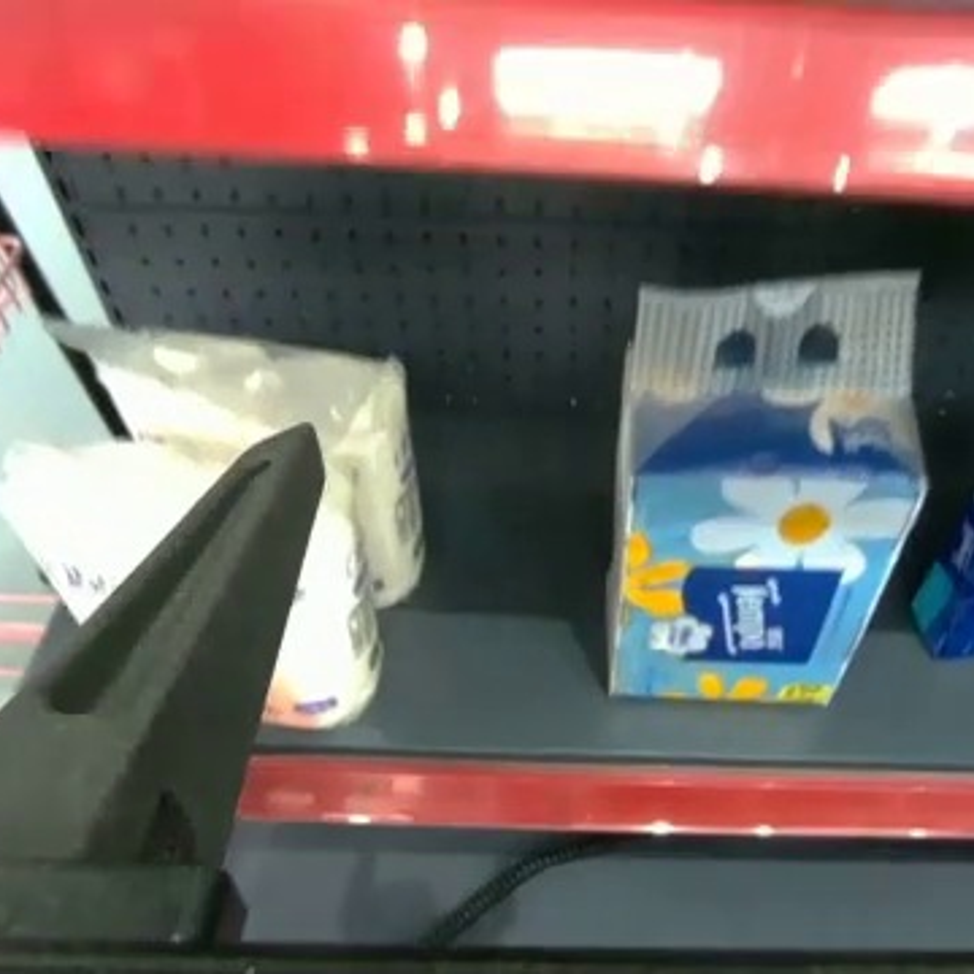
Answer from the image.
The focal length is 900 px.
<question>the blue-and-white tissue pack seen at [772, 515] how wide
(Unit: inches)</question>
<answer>about 6 inches</answer>
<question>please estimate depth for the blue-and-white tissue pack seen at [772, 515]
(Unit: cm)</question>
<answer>about 42 centimetres</answer>
